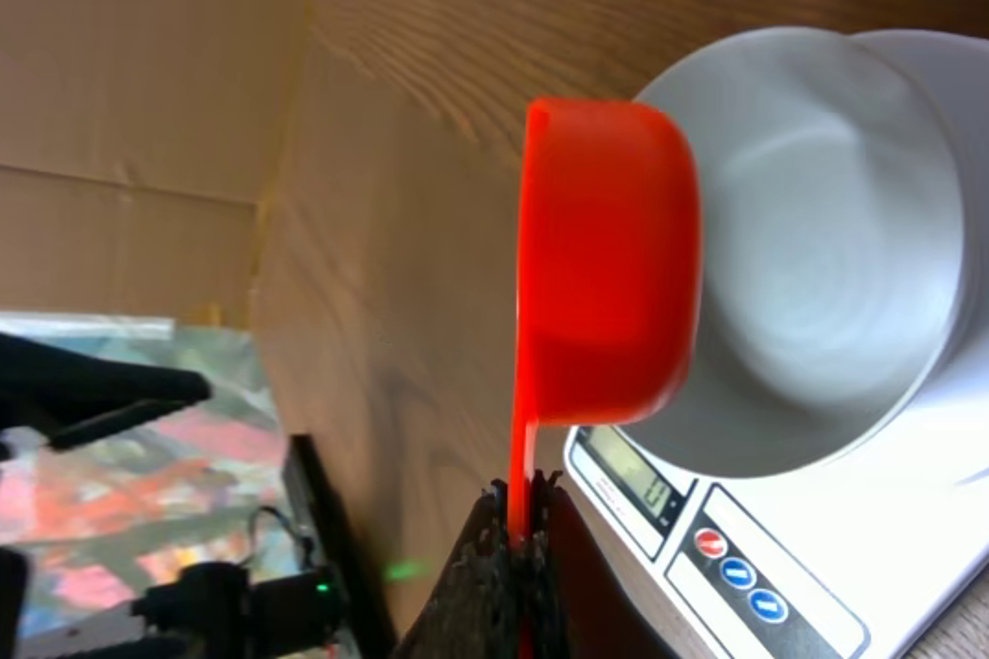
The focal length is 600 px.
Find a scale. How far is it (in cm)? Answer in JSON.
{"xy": [812, 560], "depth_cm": 19.7}
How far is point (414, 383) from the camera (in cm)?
47.8
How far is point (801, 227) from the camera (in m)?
0.18
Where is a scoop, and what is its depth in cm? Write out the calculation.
Pixel: (607, 198)
Edges: (518, 322), (693, 329)
Apparent size = √((693 − 518)² + (329 − 322)²) = 175 px
Real size ≈ 2.8 cm
Depth = focal length × real size / apparent size = 600 × 2.8 / 175 = 9.6 cm
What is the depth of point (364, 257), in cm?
57.3
